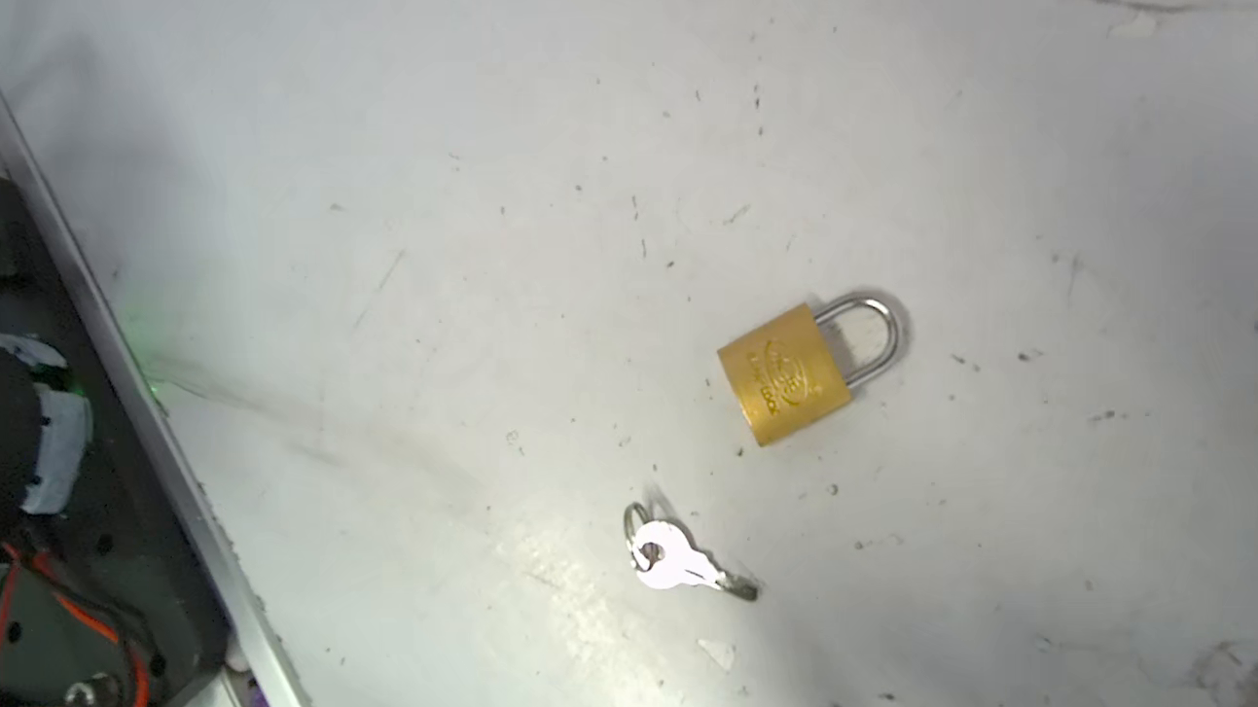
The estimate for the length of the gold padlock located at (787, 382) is 43 mm.
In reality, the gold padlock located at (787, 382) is 24 mm wide.
